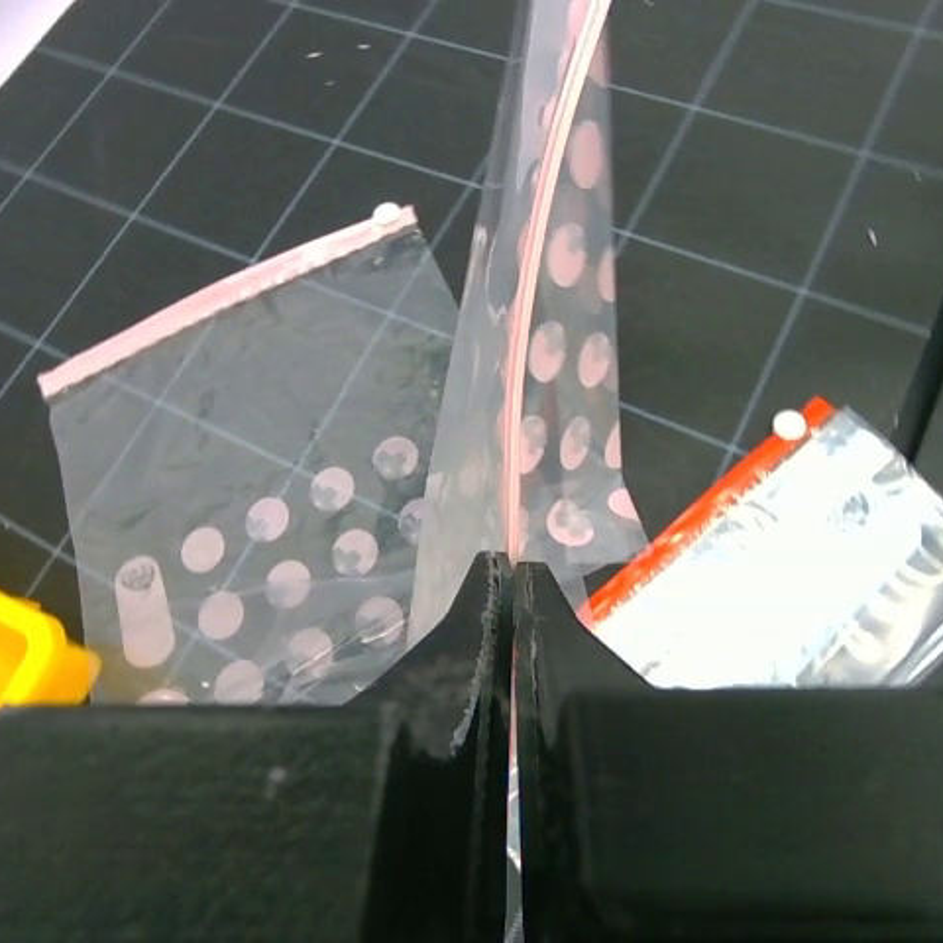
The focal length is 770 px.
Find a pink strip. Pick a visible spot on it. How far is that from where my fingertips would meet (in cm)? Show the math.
Where the fingertips would meet: at (512, 570), depth ~ 14.9 cm
Pink strip: at (364, 234), depth ~ 48.7 cm
Ahead = object depth - fingertip depth = 48.7 - 14.9 = 33.8 cm
Right of the fingertips ~ -10.2 cm
Down from the fingertips ~ -17.1 cm
Straight-line distance = sqrt(ahead**2 + right**2 + down**2) = sqrt(33.8**2 + (-10.2)**2 + (-17.1)**2) = 39.2 cm
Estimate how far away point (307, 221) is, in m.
0.502
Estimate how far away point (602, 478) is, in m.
0.408
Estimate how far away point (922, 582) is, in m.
0.359
